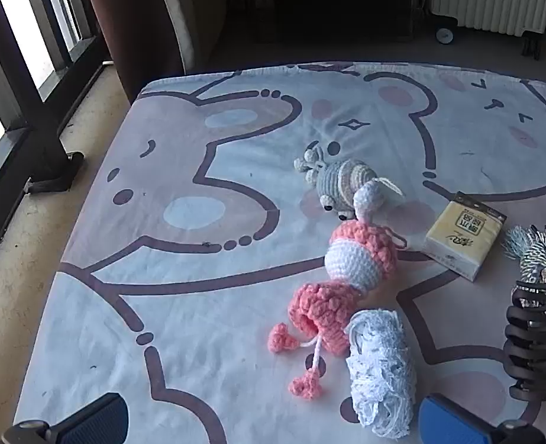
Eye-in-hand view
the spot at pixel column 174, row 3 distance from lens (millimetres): 578
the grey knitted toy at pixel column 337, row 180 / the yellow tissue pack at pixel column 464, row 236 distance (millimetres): 123
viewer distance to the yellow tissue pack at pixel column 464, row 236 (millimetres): 356
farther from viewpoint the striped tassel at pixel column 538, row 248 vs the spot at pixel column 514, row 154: spot at pixel column 514, row 154
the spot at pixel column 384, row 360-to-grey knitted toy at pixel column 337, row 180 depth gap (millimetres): 128
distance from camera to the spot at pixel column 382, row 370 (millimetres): 260
